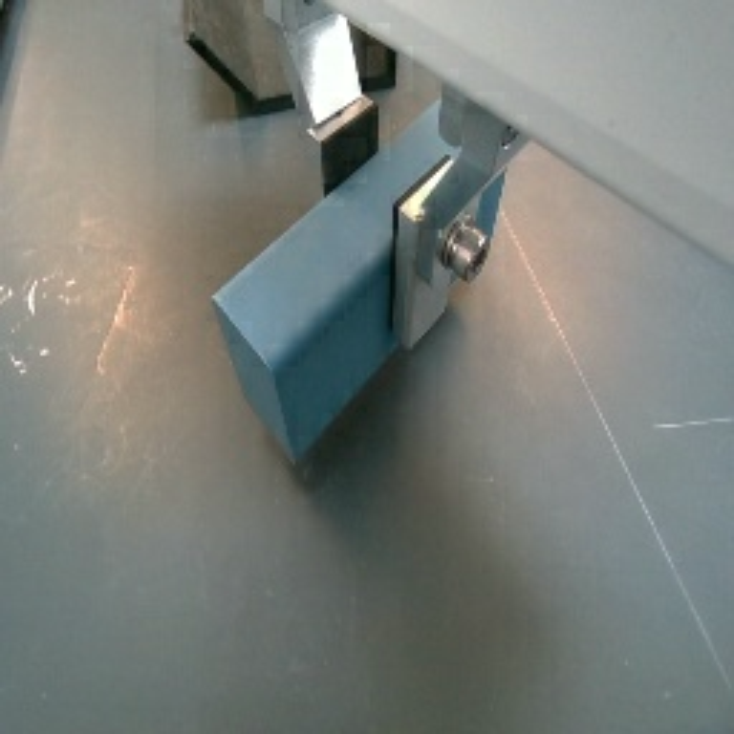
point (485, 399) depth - 16.3 centimeters.
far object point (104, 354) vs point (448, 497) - Point (104, 354).
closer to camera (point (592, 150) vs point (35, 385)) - Point (592, 150).
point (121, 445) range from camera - 15.8 centimeters.
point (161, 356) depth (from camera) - 17.4 centimeters.
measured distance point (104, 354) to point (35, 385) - 2.6 centimeters.
